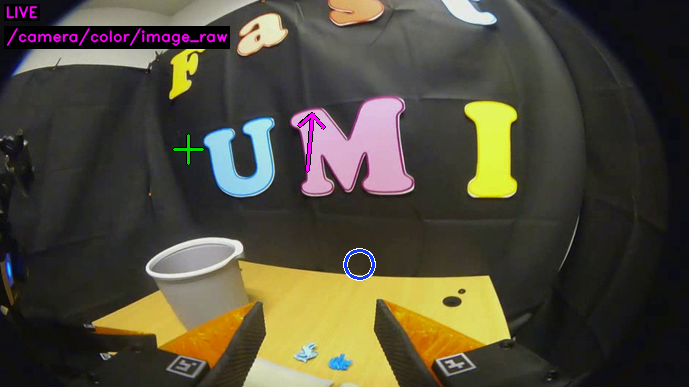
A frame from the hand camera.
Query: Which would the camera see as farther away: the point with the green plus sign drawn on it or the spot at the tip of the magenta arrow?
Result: The point with the green plus sign drawn on it.
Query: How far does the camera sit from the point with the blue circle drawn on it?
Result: Roughly 78.3 cm.
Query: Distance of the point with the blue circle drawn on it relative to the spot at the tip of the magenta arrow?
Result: Roughly 58.8 cm.
